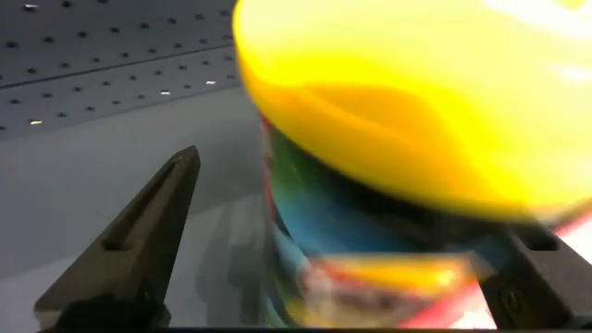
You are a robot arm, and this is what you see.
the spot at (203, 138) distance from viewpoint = 30 cm
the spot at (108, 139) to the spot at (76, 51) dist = 8 cm
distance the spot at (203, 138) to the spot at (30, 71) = 15 cm
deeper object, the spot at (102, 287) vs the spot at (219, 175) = the spot at (219, 175)
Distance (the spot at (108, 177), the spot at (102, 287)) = 23 cm
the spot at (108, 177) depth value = 27 cm
